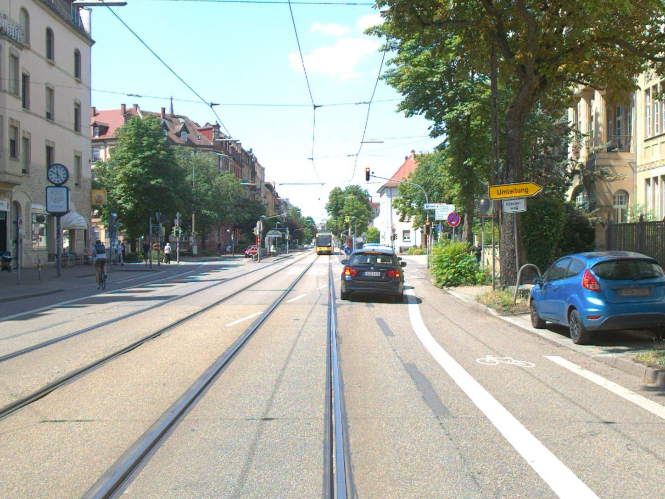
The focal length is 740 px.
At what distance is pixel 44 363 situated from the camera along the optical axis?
31.9 ft

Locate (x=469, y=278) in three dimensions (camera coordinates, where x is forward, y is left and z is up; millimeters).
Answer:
(28769, -5348, -1084)

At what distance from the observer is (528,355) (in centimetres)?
1093

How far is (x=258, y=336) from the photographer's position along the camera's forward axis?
12483 mm

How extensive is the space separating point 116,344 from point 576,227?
96.1ft

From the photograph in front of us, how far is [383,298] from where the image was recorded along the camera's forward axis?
70.4 feet

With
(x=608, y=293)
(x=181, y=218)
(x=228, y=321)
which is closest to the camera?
(x=608, y=293)

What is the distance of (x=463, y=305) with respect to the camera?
20375 mm

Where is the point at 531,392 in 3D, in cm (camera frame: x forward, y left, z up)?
(800, -216, -148)

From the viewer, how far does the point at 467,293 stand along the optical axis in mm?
25083

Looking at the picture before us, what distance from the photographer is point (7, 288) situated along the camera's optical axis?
27.0 metres

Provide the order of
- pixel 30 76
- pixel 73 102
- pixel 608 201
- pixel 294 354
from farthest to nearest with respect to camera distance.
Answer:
1. pixel 73 102
2. pixel 30 76
3. pixel 608 201
4. pixel 294 354

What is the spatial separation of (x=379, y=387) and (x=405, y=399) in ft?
2.16

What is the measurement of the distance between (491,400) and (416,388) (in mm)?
872

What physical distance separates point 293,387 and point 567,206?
92.3ft

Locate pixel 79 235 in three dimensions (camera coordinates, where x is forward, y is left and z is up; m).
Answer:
(50.97, 17.23, 0.93)

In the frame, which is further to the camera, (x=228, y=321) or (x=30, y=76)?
(x=30, y=76)

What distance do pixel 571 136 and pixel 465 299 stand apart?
69.9 ft

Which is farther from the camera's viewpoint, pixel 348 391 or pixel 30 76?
pixel 30 76

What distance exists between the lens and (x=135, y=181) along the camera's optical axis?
70.0m

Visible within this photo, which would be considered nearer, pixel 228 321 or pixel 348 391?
pixel 348 391

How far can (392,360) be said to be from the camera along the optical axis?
32.4 ft

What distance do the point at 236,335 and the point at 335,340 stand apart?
1.70m
